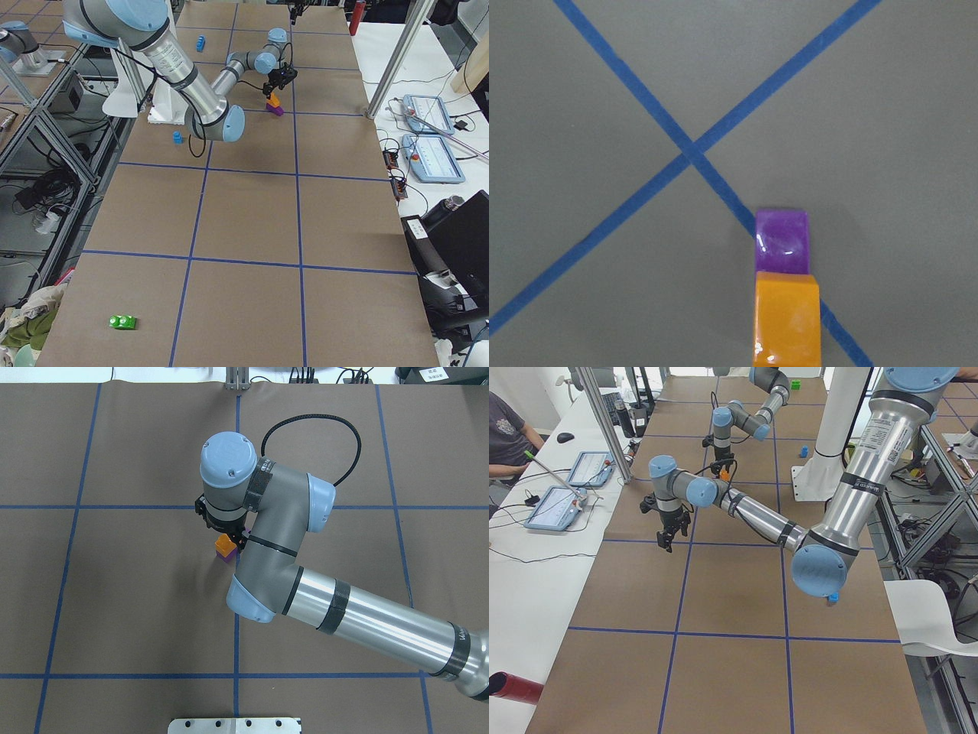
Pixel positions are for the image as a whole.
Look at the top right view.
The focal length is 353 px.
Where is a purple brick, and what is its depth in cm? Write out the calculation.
Pixel: (781, 239)
Edges: (755, 241), (808, 241)
Span in the image = 808 - 755 = 53 px
Actual span ≈ 3.1 cm
Depth = focal length × actual span / span in the image = 353 × 3.1 / 53 = 20.6 cm
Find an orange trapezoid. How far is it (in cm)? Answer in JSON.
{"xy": [787, 322], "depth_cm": 16.7}
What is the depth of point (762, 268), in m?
0.20
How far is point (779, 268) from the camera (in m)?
0.20
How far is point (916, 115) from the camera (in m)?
0.22
